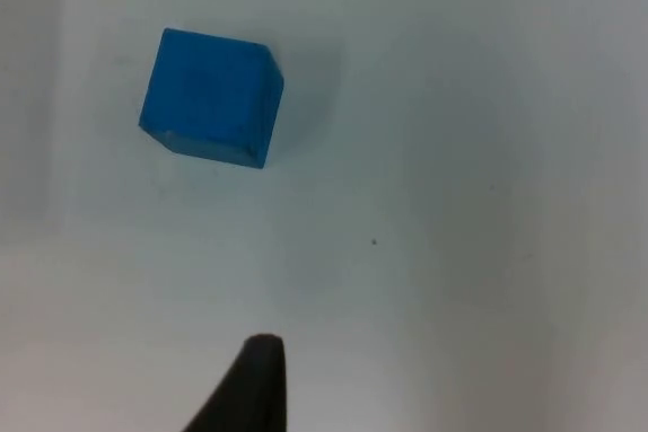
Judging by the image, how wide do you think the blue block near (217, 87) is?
66 mm
